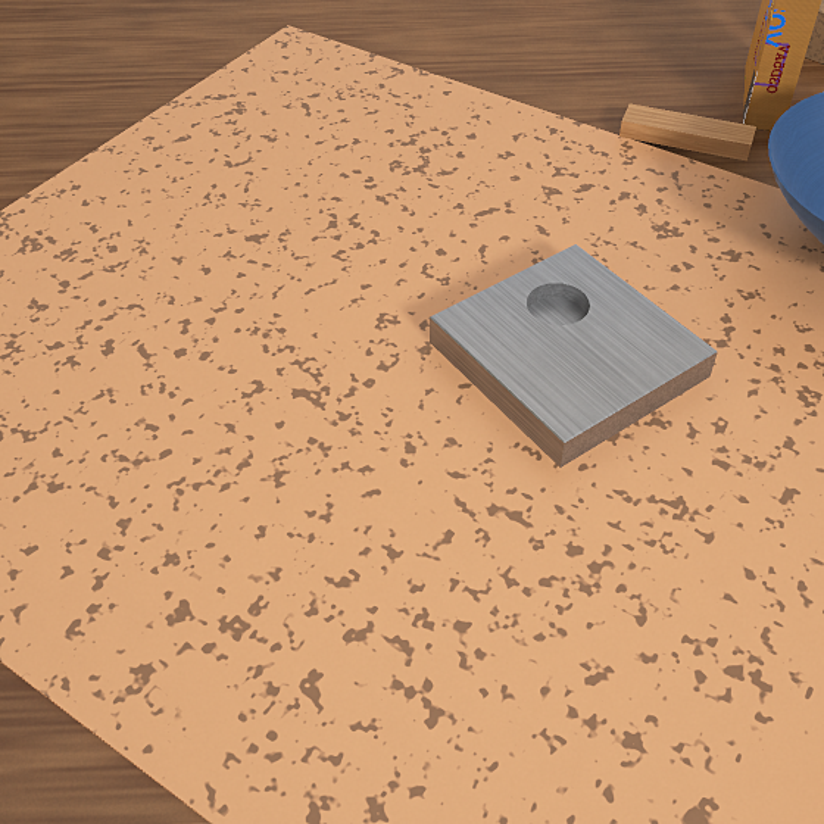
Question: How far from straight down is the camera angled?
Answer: Approximately 42°

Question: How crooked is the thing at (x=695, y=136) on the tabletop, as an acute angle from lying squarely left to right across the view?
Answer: Approximately 21°

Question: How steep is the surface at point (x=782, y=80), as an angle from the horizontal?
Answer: Approximately 90°

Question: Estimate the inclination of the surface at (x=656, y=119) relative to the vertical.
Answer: Approximately 89°

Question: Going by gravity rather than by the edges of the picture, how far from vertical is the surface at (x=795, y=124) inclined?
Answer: Approximately 31°

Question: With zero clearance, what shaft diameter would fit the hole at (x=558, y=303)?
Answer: Approximately 2.5 centimeters

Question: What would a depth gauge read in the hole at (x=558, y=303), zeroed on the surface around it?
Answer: Approximately 0.8 centimeters

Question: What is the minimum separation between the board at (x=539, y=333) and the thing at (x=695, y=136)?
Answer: Approximately 10.8 centimeters

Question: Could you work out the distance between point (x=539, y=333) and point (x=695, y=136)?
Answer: Approximately 17.0 centimeters

